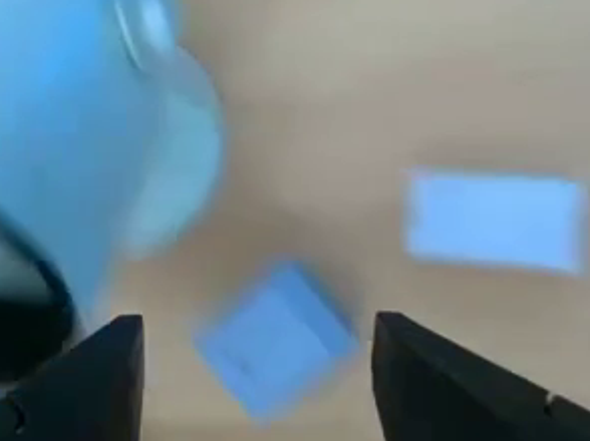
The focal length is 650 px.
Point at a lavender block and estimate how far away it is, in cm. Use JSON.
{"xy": [265, 341], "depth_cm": 27.2}
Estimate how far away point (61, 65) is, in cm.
17.9
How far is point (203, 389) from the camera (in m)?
0.309
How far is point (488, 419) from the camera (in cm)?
7.0
